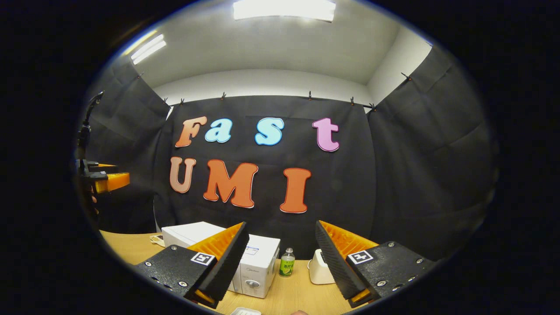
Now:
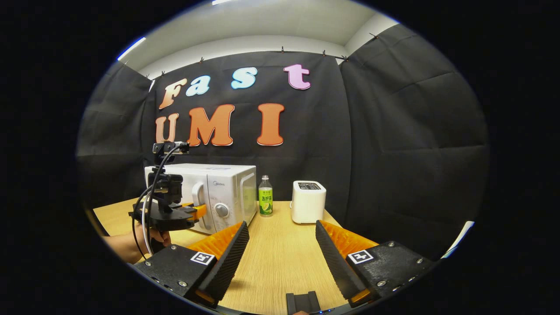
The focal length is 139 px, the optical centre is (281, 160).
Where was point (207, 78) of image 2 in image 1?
[229, 122]
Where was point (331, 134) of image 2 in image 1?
[356, 200]
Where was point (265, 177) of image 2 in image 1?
[289, 250]
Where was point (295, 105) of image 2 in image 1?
[322, 170]
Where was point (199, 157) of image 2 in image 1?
[215, 212]
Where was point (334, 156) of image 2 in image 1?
[356, 222]
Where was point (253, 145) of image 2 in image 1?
[275, 210]
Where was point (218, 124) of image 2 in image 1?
[240, 184]
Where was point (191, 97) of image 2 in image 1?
[211, 144]
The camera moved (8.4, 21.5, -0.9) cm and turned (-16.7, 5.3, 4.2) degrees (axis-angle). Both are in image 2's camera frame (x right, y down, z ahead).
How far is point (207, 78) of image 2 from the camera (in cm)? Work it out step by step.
Same point in image 1: (229, 122)
Lens distortion: too large to triangulate
Depth ≈ 80.1 cm
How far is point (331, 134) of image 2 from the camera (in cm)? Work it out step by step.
Same point in image 1: (356, 200)
Lens distortion: too large to triangulate
Depth ≈ 84.8 cm
